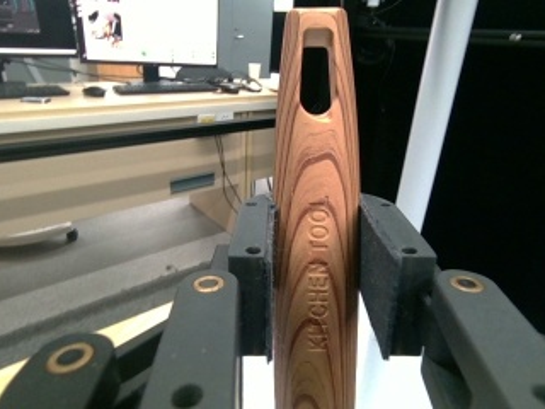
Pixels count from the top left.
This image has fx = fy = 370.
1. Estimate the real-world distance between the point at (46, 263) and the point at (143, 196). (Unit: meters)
0.58 m
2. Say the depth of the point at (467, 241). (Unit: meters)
1.20 m
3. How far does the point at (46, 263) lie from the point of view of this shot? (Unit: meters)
1.61 m
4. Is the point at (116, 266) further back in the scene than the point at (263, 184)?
nope
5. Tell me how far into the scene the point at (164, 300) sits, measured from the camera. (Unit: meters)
1.45 m
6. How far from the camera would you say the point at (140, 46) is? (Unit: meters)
1.57 m
